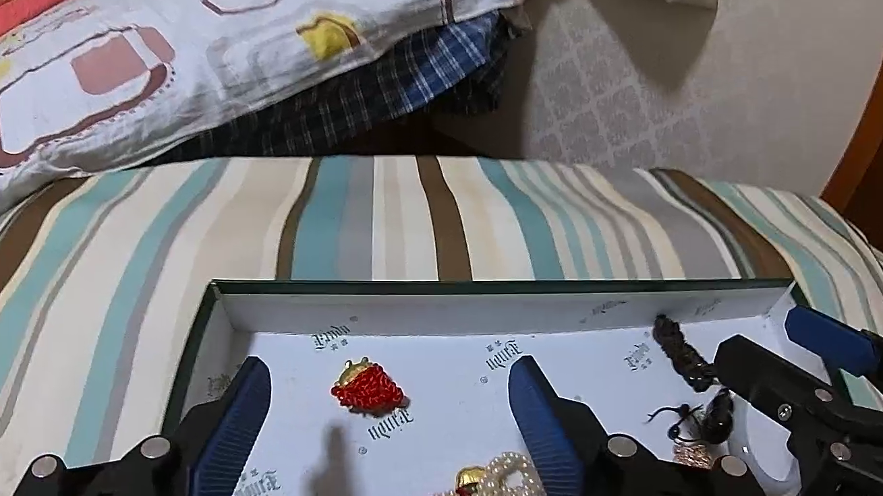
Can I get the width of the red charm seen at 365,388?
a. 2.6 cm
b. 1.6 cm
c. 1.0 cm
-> a
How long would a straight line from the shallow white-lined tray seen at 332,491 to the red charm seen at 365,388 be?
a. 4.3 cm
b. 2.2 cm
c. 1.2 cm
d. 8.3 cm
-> a
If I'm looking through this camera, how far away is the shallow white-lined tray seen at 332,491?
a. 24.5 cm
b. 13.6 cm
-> b
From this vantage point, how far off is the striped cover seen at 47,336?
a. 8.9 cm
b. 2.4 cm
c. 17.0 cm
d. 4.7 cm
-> c
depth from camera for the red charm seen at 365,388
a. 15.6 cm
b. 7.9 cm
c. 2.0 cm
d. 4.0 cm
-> a
